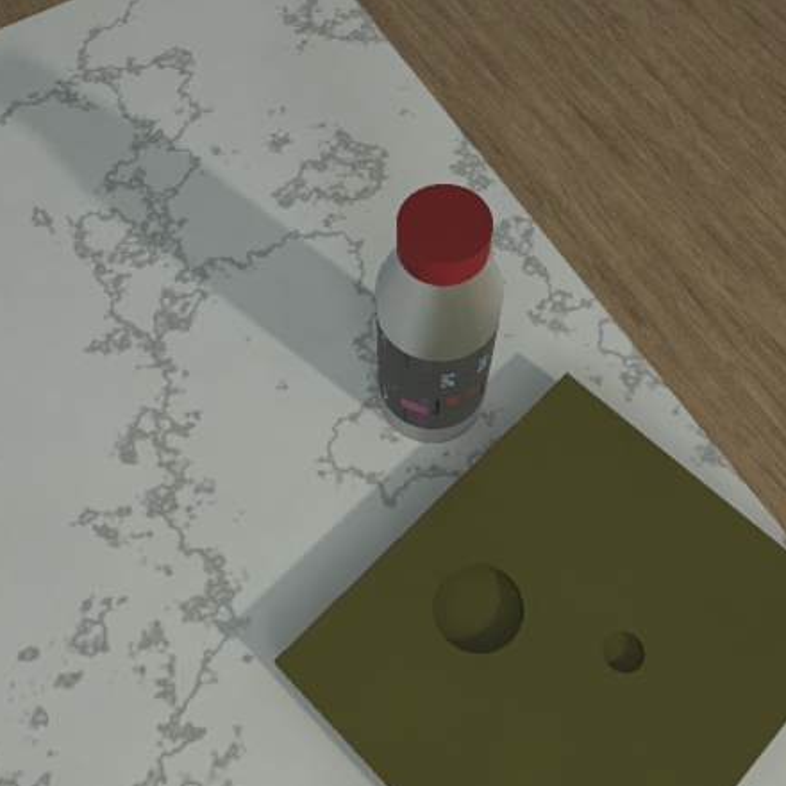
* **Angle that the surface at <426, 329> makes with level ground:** 70°
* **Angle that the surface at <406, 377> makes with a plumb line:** 0°
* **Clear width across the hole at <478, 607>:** 34 mm
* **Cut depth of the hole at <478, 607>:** 5 mm
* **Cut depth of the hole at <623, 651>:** 4 mm
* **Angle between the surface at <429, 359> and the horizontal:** 90°
